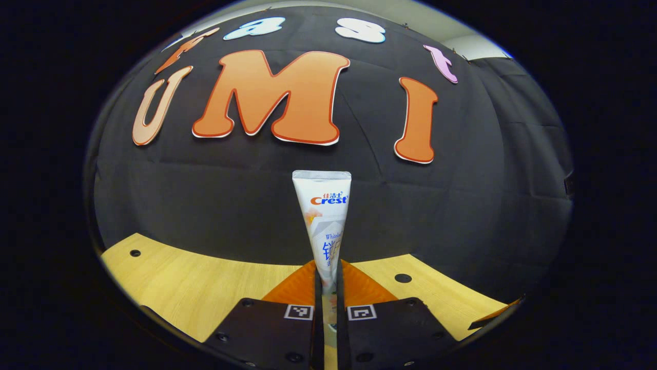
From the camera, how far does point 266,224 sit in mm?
403

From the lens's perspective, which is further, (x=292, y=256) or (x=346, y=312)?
(x=292, y=256)

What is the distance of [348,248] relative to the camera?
48.5 cm

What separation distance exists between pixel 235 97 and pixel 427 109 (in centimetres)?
59.1

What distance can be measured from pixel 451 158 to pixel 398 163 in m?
0.287

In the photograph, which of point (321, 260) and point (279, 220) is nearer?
point (321, 260)

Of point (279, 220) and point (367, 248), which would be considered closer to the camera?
point (279, 220)

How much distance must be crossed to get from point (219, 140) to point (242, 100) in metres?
0.124

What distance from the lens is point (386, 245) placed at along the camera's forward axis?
52.0 cm

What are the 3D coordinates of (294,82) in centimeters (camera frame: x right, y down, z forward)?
(-8.3, -29.9, 32.8)

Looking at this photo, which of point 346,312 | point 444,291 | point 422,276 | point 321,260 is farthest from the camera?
point 422,276

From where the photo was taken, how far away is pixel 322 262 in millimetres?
105

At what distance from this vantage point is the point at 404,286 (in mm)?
393

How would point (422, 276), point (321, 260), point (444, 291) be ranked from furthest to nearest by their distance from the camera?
point (422, 276) > point (444, 291) > point (321, 260)

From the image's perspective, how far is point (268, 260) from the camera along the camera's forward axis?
0.432 meters

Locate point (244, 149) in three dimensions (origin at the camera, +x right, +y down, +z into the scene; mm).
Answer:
(-199, -104, 347)

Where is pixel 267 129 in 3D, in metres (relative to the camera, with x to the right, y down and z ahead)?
(-0.143, -0.156, 0.349)

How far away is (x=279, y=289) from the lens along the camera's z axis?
87mm

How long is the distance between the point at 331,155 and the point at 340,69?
0.285 meters

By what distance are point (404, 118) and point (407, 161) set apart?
6.02 inches

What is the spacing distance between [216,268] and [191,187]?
28.5 cm

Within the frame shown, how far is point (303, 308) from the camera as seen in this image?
0.063 meters

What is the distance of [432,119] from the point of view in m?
0.441
